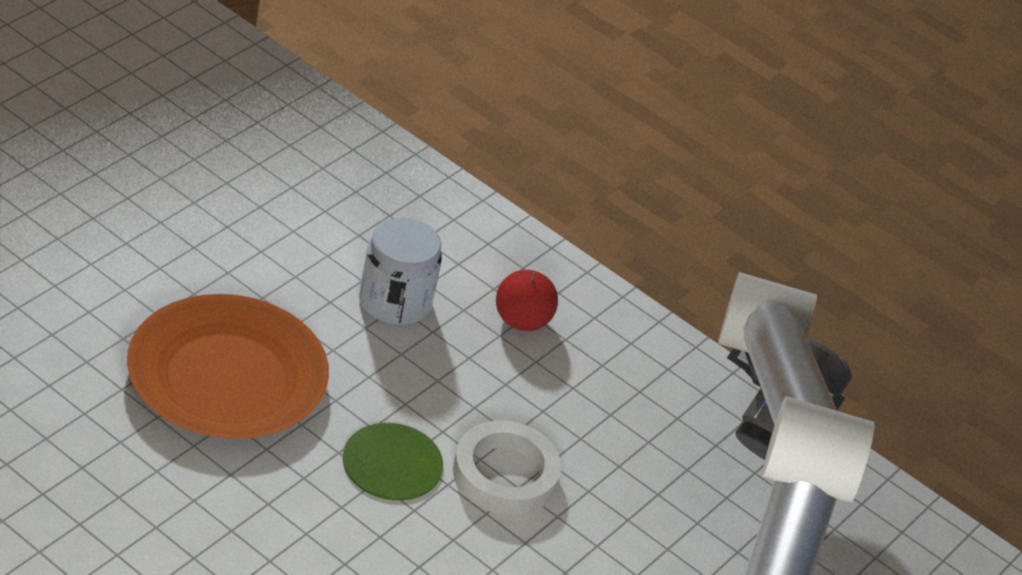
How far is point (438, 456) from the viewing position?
2.578 m

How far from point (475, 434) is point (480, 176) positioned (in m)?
1.484

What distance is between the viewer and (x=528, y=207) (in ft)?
13.100

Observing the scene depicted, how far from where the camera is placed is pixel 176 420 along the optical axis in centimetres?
252.9

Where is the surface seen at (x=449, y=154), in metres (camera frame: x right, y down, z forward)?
(-0.100, -0.218, 4.054)

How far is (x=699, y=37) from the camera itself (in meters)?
4.406

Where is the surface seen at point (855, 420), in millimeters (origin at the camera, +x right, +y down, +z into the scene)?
(288, 111, 2072)

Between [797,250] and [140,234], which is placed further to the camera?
[797,250]

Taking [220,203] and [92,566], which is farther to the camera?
[220,203]

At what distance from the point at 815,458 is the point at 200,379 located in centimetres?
79.7

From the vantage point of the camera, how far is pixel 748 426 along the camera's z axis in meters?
2.561

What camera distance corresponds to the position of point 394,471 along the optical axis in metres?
2.551

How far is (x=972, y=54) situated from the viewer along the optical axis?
4.512 metres

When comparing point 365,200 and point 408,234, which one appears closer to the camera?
point 408,234

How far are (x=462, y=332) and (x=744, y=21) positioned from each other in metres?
1.882

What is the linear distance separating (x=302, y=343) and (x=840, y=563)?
2.011 ft

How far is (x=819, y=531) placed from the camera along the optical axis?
2.085 meters

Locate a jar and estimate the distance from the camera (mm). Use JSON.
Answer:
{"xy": [401, 271], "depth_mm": 2657}
